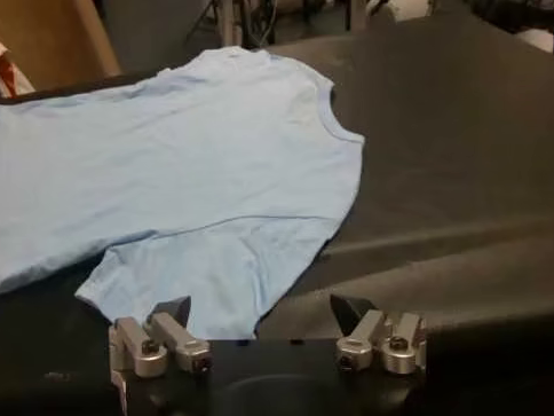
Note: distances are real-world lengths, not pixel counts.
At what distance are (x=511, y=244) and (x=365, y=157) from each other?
6.42 inches

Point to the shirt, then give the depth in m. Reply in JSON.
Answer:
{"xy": [161, 170], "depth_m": 0.426}

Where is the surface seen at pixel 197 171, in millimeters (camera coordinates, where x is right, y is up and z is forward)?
(-90, 41, 417)

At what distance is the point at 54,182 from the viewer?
42.4 cm

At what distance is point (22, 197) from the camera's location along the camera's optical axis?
406mm

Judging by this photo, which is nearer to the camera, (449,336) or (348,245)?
(449,336)

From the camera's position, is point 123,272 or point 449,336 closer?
point 449,336

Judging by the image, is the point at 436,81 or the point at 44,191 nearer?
the point at 44,191

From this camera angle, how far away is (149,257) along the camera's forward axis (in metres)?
0.319

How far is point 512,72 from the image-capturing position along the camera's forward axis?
549 millimetres

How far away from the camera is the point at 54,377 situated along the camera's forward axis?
0.807 feet

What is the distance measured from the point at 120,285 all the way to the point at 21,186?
0.237 meters

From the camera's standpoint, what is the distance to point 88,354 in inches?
10.15

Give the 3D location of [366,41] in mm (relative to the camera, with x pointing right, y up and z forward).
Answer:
(156, 291, 680)

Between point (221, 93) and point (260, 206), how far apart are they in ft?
0.886

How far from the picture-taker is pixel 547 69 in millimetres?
545

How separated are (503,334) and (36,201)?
1.476ft

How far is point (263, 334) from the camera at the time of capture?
26.6cm
